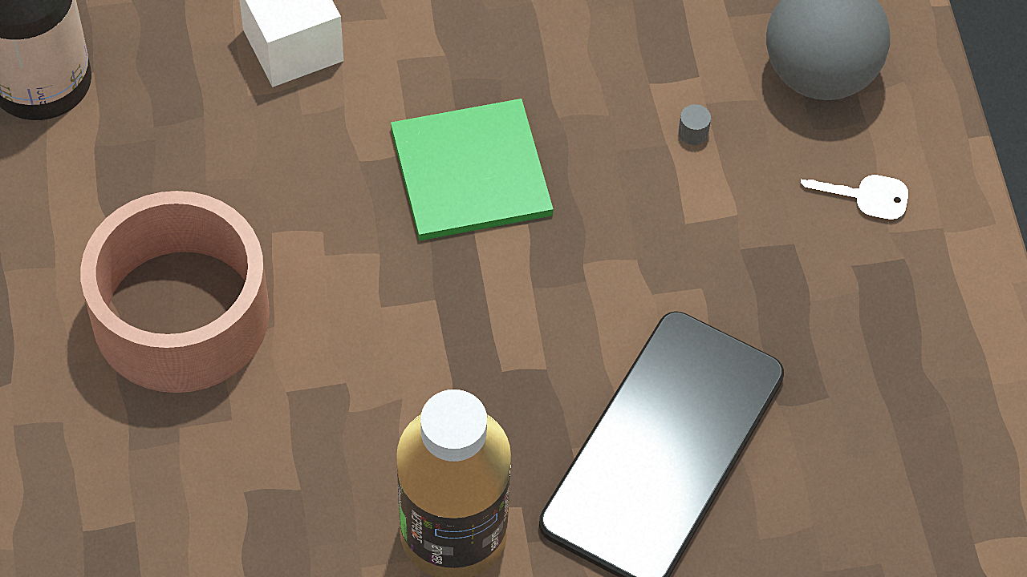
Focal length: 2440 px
What is the distance between the camera and the cap at 694,124? (Unit: m) Just the number.
1.31

The point at 976,52 further away than the ball at 828,45? Reply YES or NO.
YES

Depth reading at the key at 870,196? (Unit: m) Just the number.
1.31

